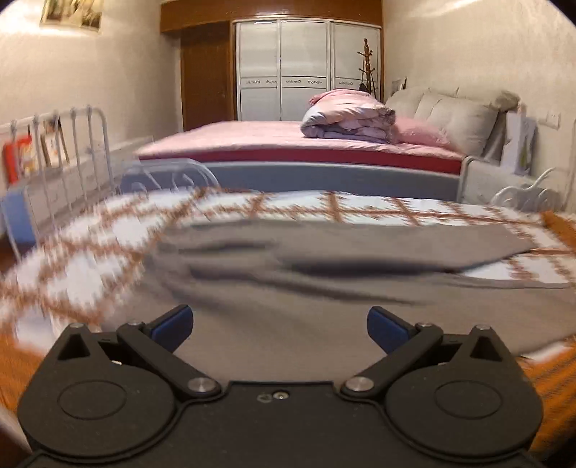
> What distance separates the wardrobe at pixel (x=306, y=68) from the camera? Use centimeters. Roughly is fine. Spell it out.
Three hundred twenty-six centimetres
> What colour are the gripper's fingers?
Black
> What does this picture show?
A bedroom seen past a black two-fingered gripper, with a grey garment or cloth laid out on a patterned bed in front and a second bed with bundled bedding behind it.
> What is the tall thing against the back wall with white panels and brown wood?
It looks like a wardrobe.
